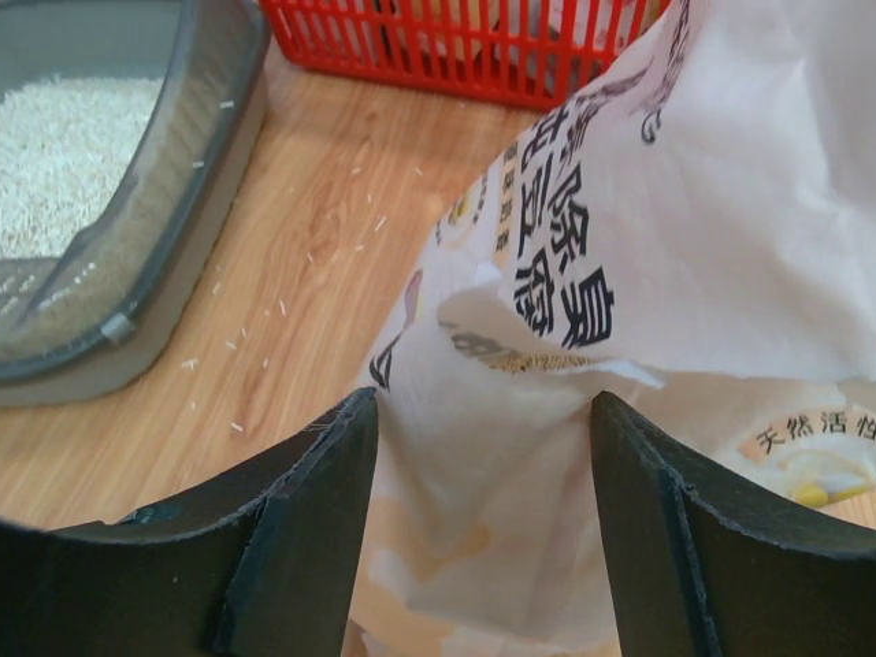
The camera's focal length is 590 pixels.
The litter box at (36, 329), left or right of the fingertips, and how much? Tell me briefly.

Probably 21.4 cm to the left.

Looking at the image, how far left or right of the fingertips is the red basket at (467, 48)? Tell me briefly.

Just about 1.6 cm to the left.

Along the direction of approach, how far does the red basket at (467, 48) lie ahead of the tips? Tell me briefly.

36.7 cm.

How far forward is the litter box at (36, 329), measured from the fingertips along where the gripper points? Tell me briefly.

Looks like 9.6 cm.

